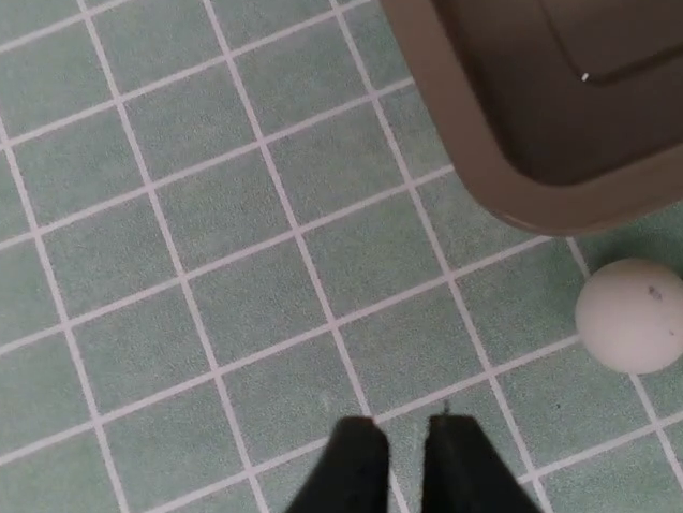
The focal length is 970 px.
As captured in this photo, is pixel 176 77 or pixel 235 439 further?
pixel 176 77

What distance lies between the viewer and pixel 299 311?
0.369 meters

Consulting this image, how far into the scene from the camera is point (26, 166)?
393 millimetres

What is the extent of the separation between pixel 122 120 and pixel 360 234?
0.352 ft

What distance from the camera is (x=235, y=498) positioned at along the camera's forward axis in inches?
14.14

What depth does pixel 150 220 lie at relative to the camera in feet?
1.256

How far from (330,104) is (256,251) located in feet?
0.215

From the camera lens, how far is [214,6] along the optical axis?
0.397m

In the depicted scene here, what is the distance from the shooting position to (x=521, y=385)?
355mm

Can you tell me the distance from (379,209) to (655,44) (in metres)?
0.125

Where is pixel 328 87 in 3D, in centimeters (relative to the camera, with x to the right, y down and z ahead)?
(-0.5, -6.7, 38.5)

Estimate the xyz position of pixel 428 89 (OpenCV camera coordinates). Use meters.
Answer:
(0.026, -0.050, 0.288)

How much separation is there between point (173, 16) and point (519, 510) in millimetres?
341

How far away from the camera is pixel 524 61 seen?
37.6 cm

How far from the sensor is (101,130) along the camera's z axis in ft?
1.288

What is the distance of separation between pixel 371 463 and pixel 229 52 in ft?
1.026

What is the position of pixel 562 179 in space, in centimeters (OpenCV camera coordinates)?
(8.4, -2.9, 36.5)

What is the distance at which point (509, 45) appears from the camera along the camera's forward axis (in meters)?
0.378

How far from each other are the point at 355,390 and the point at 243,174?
0.095m
